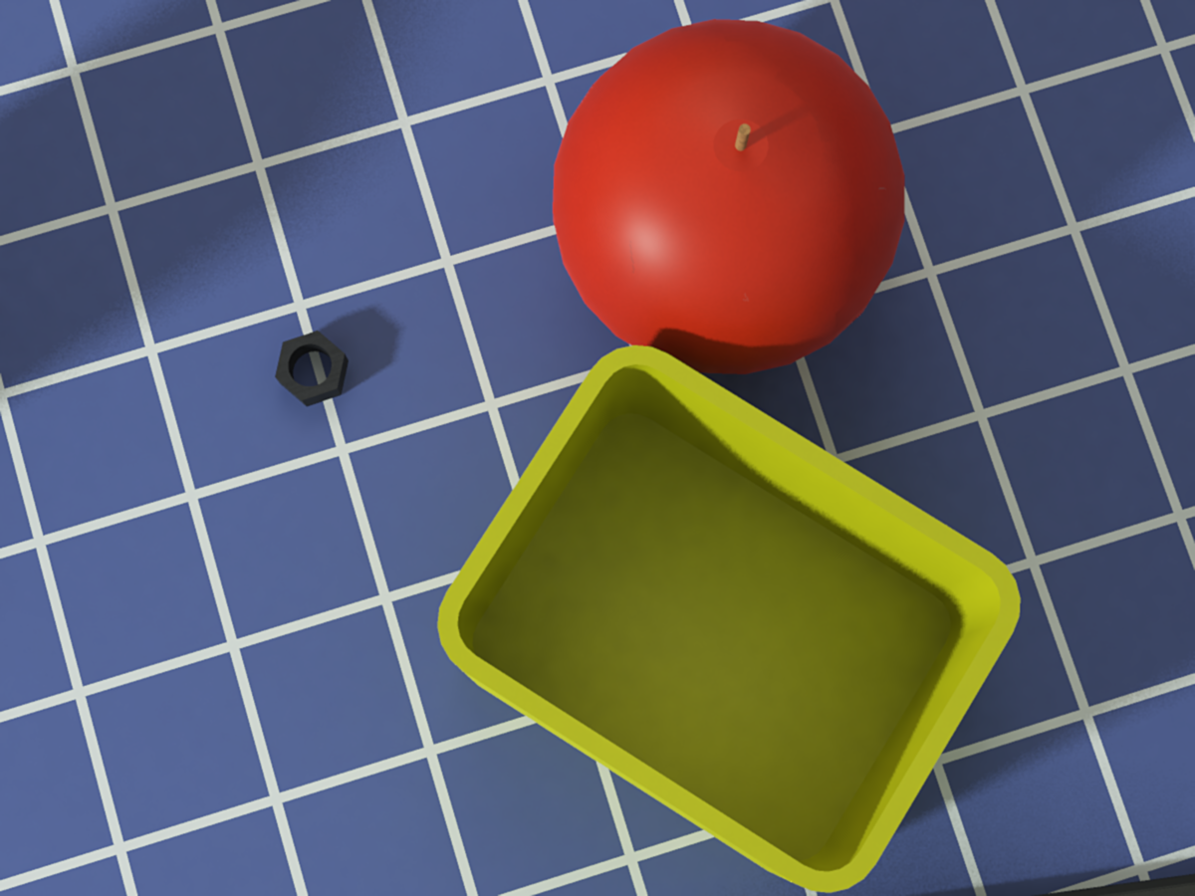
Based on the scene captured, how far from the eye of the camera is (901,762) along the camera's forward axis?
0.424m

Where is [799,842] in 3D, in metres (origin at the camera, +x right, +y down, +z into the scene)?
(0.049, 0.097, 0.462)

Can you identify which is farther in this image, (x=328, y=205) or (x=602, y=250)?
(x=328, y=205)

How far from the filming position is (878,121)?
43.2cm

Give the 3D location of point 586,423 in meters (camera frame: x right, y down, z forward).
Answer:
(-0.003, -0.006, 0.435)

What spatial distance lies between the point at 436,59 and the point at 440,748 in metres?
0.180

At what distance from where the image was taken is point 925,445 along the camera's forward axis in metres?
0.482

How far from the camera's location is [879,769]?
1.475 ft

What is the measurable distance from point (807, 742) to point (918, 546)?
0.212 feet

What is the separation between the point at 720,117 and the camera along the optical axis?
1.366 feet

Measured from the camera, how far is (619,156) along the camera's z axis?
422mm

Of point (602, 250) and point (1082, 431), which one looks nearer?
point (602, 250)

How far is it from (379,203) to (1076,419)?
18.9 centimetres

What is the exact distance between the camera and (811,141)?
417mm

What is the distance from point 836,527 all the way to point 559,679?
0.078m

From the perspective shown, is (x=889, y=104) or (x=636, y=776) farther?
(x=889, y=104)

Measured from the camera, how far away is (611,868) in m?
0.463

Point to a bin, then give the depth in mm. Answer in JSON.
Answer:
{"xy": [730, 618], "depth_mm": 471}
